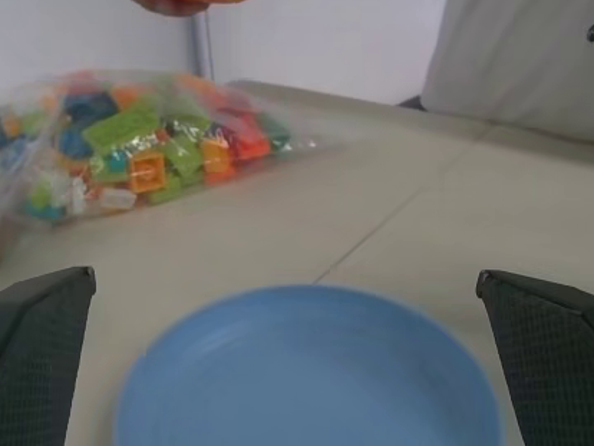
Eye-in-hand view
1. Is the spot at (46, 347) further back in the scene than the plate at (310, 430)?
No.
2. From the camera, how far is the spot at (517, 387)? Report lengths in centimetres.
It's roughly 9.5 cm from the lens.
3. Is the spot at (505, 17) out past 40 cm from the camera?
Yes.
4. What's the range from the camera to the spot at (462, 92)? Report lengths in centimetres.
Approximately 73.3 cm.
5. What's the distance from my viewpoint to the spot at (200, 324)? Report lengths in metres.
It's about 0.360 m away.
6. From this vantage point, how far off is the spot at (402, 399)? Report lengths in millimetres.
Depth: 322 mm.
